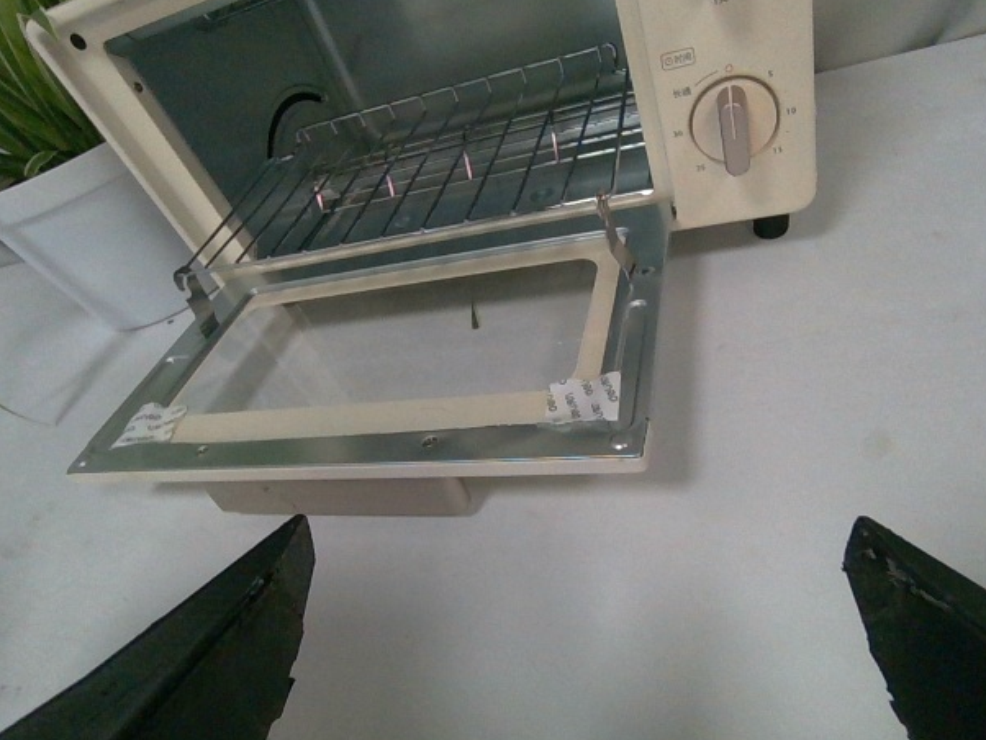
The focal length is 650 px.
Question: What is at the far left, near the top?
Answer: A green plant in a white pot

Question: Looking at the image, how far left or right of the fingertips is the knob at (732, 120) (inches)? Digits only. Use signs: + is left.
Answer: -3.2

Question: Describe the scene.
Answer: A cream toaster oven stands on a white surface with its glass door folded down, showing a wire rack inside. A potted green plant is beside it on the left. Two dark gripper fingers reach in from the bottom corners.

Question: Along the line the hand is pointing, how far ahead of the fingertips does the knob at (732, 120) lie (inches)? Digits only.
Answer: 8.3

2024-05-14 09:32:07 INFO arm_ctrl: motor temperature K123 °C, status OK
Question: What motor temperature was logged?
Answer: K123 °C

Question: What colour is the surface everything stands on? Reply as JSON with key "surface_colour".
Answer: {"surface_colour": "white"}

